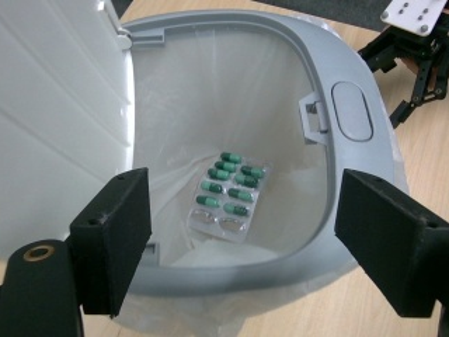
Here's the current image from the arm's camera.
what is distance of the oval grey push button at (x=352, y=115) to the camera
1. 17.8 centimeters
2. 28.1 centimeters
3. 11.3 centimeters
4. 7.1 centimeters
1.
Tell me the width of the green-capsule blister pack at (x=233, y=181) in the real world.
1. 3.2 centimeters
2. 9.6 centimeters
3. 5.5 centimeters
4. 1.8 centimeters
3.
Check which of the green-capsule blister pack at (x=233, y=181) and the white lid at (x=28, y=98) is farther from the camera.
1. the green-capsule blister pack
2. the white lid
1.
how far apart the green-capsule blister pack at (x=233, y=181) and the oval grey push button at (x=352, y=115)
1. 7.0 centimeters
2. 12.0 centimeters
2.
